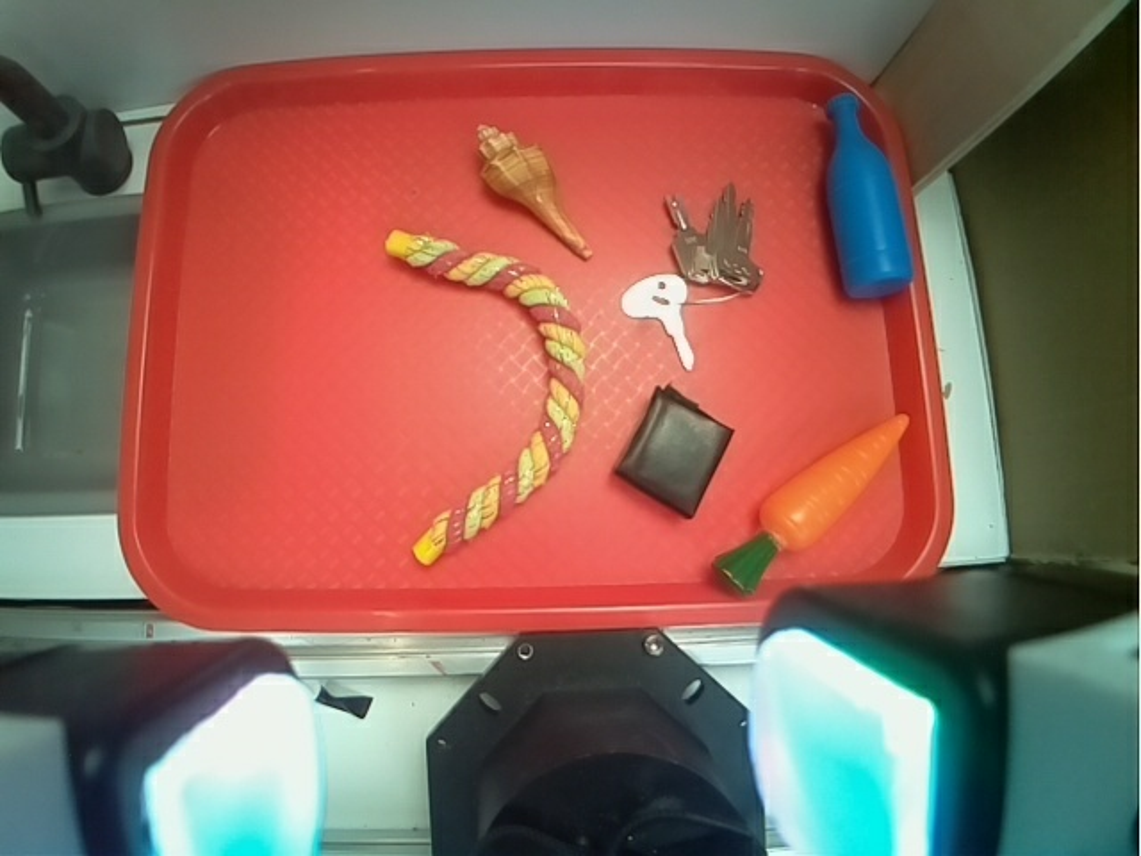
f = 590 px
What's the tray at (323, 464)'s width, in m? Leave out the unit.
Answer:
0.398
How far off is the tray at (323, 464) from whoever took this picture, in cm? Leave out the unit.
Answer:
28.5
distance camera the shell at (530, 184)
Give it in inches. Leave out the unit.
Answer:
11.5
